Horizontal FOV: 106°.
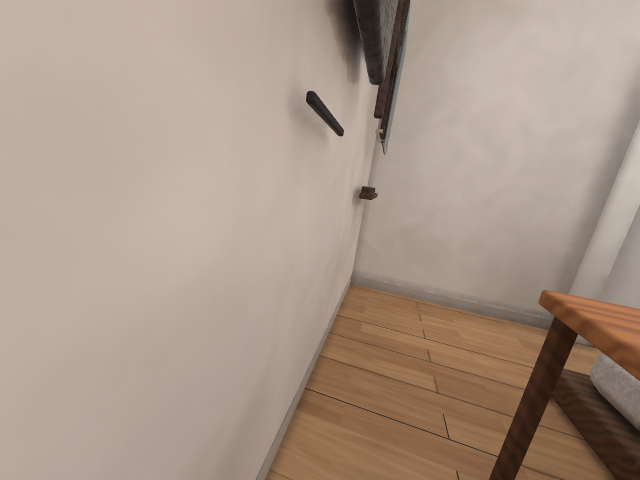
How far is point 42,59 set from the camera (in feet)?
0.483

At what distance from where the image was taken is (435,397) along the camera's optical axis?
1.204 m

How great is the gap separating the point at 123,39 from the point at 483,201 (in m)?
2.421

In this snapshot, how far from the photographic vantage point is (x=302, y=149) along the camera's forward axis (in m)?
0.572

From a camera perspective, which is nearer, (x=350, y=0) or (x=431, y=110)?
(x=350, y=0)

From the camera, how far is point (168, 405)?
0.307m

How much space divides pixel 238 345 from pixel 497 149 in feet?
7.773

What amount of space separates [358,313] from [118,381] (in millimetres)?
1788

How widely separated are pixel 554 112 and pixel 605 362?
5.667 ft

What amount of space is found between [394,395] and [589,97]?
96.22 inches

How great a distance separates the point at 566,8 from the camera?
169.6 centimetres

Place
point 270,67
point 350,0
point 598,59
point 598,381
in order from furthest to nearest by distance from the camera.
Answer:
point 598,59 → point 598,381 → point 350,0 → point 270,67

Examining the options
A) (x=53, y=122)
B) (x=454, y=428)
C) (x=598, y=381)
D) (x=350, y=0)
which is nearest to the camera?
(x=53, y=122)

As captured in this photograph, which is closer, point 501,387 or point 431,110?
point 501,387

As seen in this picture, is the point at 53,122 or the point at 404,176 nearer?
the point at 53,122

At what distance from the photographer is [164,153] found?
9.29 inches

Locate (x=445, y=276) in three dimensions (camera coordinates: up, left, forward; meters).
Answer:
(-0.337, -1.160, 2.252)

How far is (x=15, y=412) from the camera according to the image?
0.167 meters

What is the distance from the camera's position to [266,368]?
2.040 feet

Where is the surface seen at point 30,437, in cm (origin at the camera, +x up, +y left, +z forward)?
(-14.4, 21.1, 17.7)

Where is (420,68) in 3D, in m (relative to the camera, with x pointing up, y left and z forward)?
(1.406, -0.824, 1.997)

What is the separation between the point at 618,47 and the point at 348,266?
94.35 inches

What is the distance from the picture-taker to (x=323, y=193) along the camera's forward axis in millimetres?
828
